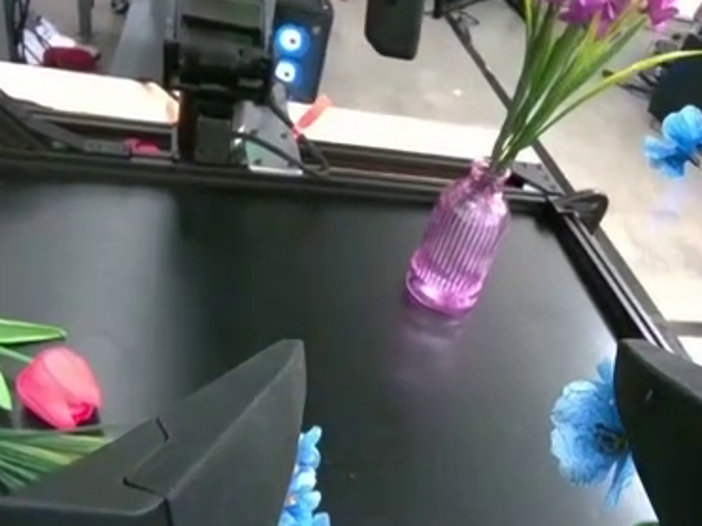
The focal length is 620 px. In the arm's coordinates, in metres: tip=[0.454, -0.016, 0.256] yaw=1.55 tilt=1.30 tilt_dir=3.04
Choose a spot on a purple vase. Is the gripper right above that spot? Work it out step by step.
Purple vase: at (459, 246)
Where the gripper would land: below the image
Offset right in the image: about 0.071 m
Offset up in the image: about 0.315 m
Image right, in the arm's axes = (cos(yaw), sin(yaw)) = (cos(1.55), sin(1.55)) = (0.021, 1.000)
Image up, in the arm's axes = (-sin(yaw), cos(yaw)) = (-1.000, 0.021)
Move = offset right * image right + offset up * image up = 0.071 * (0.021, 1.000) + 0.315 * (-1.000, 0.021) = (-0.314, 0.078) m
Target = tip + move = (0.454, -0.016) + (-0.314, 0.078) = (0.140, 0.062) m
Length of the move = sqrt((-0.314)^2 + 0.078^2) = 0.324 m
Lined up (within 0.02 m)? 0.324 >= 0.02, so no
